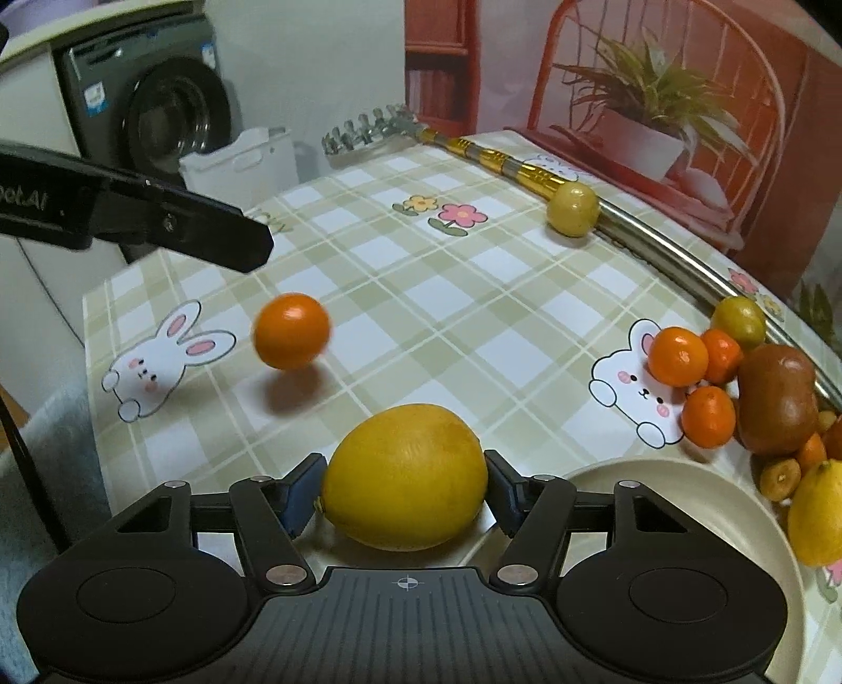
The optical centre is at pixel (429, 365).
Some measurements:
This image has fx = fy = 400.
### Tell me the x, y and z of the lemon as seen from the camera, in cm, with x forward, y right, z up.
11.7, 0.0, -3.3

